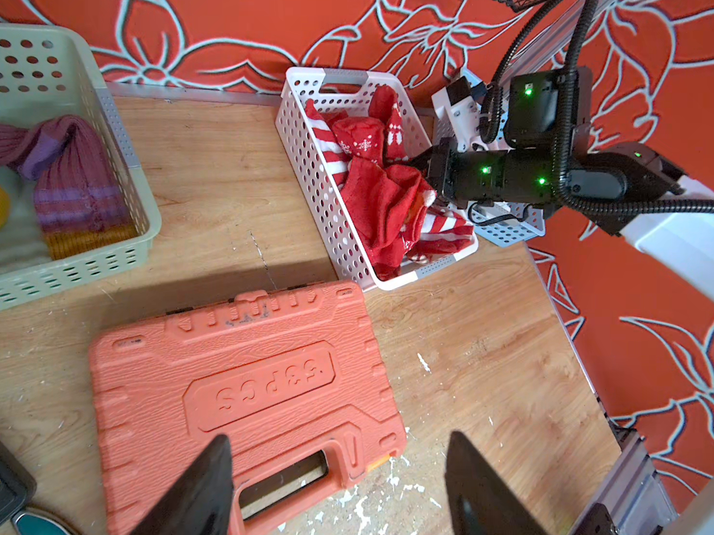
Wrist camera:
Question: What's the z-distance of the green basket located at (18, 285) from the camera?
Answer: It's roughly 24.8 centimeters from the lens.

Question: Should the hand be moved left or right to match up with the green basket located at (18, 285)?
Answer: It's left for the green basket located at (18, 285).

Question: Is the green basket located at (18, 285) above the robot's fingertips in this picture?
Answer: Yes.

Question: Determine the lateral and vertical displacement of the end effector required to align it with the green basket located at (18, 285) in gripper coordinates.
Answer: It's 24.3 centimeters to the left and 3.7 centimeters down.

